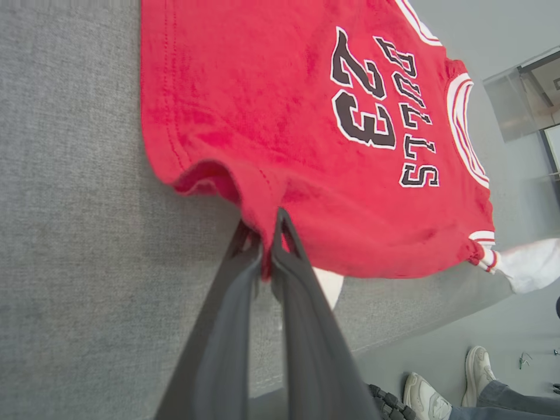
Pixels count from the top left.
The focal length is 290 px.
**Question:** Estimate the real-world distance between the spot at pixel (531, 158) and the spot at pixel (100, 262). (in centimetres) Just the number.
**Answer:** 327.4

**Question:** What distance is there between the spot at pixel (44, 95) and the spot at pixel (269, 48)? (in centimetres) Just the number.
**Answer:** 13.2

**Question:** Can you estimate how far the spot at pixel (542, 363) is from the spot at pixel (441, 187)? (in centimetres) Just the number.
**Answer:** 203.7

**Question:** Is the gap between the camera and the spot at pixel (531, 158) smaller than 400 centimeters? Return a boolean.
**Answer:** True

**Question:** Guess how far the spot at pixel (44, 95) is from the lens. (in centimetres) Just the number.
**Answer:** 10.3

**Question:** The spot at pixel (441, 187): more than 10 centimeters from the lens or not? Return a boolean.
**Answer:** True

